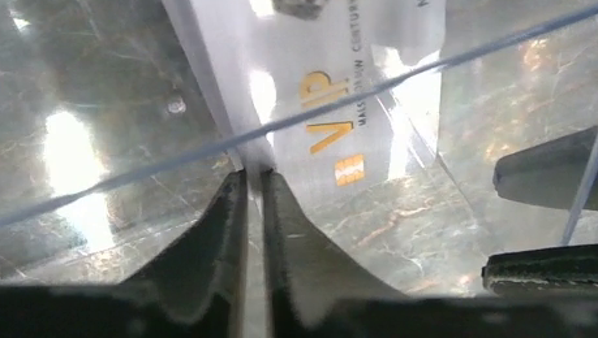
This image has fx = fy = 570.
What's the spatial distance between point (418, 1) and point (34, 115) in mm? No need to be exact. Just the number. 93
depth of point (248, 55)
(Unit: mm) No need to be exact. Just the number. 119
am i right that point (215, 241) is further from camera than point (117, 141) no
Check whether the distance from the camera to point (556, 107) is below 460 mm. yes
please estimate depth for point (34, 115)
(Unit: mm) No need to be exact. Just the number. 129
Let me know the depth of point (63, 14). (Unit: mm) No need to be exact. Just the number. 113
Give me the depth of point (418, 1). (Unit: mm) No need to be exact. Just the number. 125
